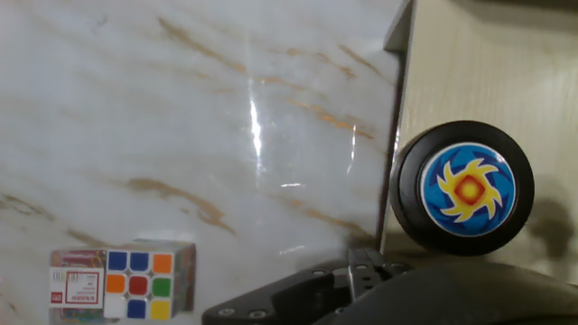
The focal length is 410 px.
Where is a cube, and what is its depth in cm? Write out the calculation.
Pixel: (149, 287)
Edges: (105, 278), (193, 281)
Size in the image = sqrt((193 - 105)^2 + (281 - 278)^2) = 88 px
True size: about 7.5 cm
Distance from the camera = focal length * true size / size in the image = 410 * 7.5 / 88 = 34.9 cm
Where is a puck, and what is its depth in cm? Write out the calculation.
Pixel: (462, 181)
Edges: (461, 121), (461, 255)
Size in the image = 255 - 121 = 134 px
True size: about 7.3 cm
Distance from the camera = focal length * true size / size in the image = 410 * 7.3 / 134 = 22.3 cm
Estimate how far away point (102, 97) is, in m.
0.390
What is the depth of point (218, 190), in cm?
38.5
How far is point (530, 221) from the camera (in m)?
0.250
